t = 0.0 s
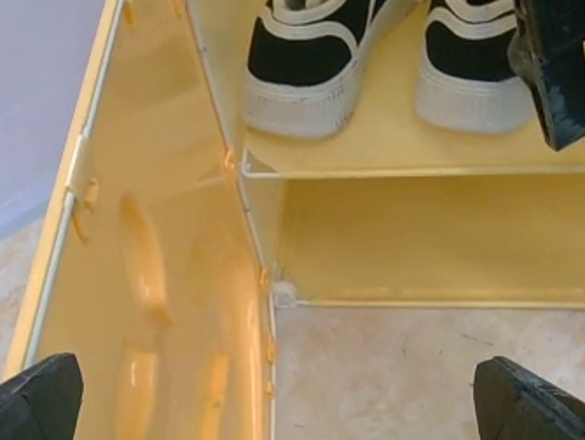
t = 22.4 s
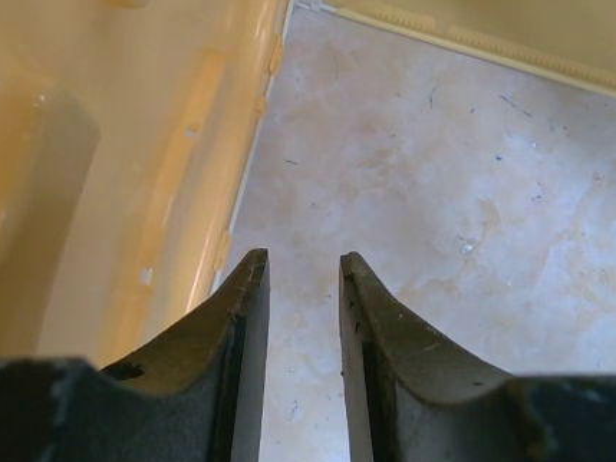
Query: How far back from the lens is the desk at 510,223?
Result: 13.8 inches
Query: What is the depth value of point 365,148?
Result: 13.9 inches
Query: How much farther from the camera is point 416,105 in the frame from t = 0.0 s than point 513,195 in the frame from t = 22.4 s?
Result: 3.9 inches
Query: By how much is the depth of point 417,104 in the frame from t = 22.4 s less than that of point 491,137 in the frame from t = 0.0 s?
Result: 3.0 inches
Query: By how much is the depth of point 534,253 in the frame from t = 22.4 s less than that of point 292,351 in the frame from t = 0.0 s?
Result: 7.5 inches
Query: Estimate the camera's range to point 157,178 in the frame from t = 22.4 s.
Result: 9.3 inches
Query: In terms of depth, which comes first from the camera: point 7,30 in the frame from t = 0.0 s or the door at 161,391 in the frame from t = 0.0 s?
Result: the door at 161,391 in the frame from t = 0.0 s
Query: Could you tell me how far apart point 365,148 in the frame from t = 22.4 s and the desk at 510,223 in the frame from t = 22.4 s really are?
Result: 4.0 inches
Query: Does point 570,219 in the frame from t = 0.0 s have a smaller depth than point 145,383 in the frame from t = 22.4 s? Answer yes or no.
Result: no
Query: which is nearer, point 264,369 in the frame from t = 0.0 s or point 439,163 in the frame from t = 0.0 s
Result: point 439,163 in the frame from t = 0.0 s
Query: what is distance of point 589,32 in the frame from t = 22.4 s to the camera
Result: 14.7 inches
